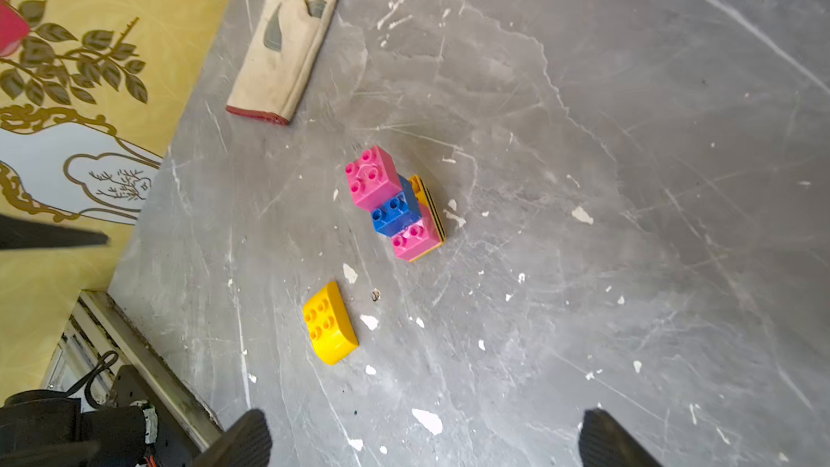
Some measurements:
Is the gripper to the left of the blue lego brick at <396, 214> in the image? no
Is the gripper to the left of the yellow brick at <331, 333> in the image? no
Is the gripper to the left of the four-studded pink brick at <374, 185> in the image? no
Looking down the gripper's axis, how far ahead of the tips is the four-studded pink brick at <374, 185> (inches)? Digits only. 7.3
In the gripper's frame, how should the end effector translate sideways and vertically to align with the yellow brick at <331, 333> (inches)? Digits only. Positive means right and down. [-3.1, 5.5]
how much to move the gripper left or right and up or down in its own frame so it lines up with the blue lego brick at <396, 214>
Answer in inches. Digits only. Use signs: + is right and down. [-0.7, 1.2]
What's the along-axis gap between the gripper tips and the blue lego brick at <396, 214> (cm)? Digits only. 18.4
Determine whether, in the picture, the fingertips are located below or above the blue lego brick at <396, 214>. below
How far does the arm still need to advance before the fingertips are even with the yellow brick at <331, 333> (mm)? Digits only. 185
